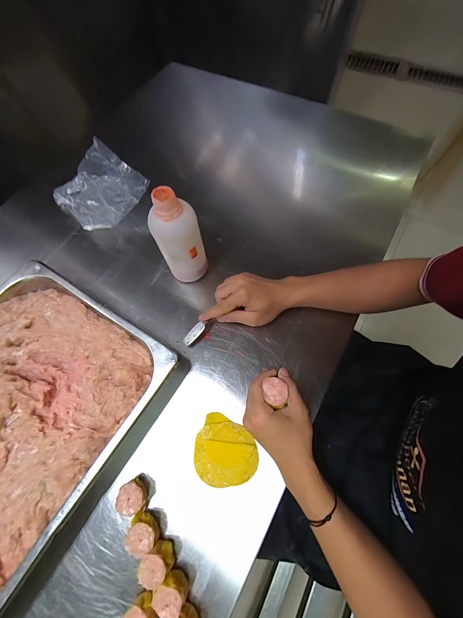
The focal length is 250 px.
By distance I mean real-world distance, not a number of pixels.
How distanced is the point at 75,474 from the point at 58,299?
0.271 m

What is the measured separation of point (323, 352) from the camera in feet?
1.422

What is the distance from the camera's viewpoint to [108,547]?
0.333 metres

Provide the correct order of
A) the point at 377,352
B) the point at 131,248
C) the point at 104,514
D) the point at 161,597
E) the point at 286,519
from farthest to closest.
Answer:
1. the point at 131,248
2. the point at 377,352
3. the point at 286,519
4. the point at 104,514
5. the point at 161,597

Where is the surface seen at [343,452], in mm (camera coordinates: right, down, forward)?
(175, 223, 382)

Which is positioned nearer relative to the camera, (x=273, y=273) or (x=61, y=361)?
(x=61, y=361)

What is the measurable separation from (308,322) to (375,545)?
300 millimetres

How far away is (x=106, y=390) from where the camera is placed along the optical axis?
14.12 inches

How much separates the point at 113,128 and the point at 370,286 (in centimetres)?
213.1

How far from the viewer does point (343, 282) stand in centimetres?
40.1

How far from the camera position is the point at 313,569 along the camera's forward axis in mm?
391

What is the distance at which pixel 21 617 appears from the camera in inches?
12.26

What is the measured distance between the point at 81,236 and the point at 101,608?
0.605 m

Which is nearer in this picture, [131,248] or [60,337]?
[60,337]

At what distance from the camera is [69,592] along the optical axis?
0.319 metres

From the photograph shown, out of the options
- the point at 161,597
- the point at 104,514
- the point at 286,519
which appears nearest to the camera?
the point at 161,597

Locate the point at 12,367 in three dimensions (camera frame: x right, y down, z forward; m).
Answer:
(-0.352, 0.094, 0.396)

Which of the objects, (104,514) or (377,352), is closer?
(104,514)

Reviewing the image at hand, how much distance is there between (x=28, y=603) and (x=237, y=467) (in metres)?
0.309

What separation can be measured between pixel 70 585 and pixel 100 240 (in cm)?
56.2

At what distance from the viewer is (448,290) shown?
0.328 meters

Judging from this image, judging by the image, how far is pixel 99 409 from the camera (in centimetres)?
34.5

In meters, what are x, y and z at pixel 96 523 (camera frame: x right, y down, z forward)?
(-0.189, 0.300, 0.344)
